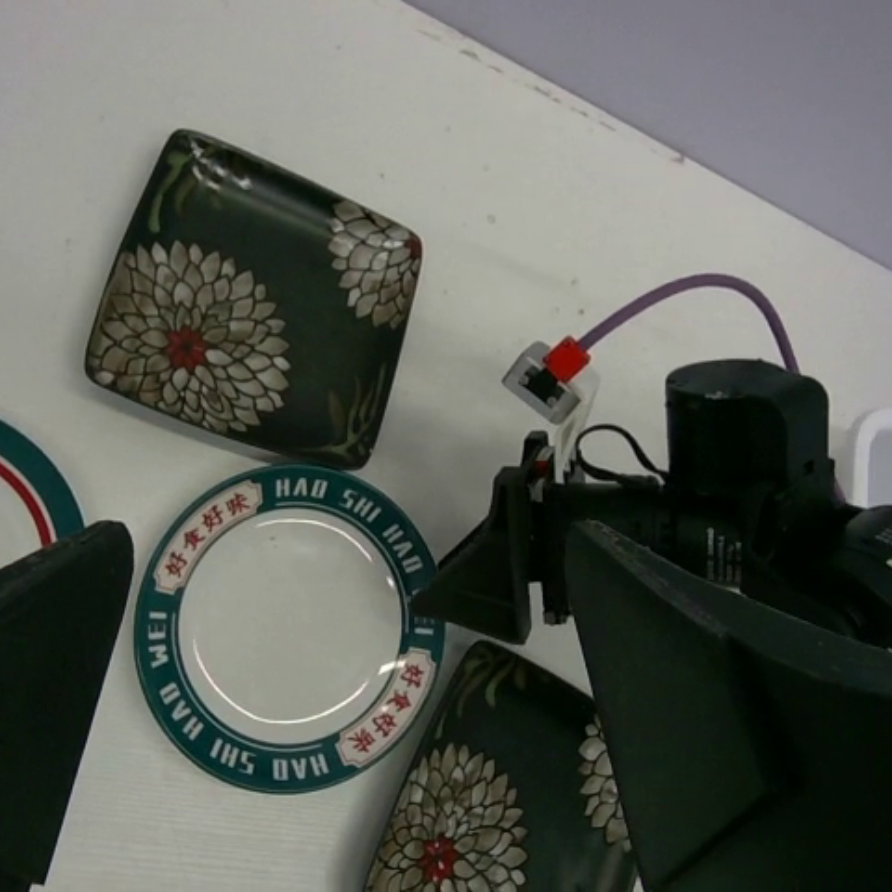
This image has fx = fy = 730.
fingertips → the lettered plate located at (287, 651): 0.33 m
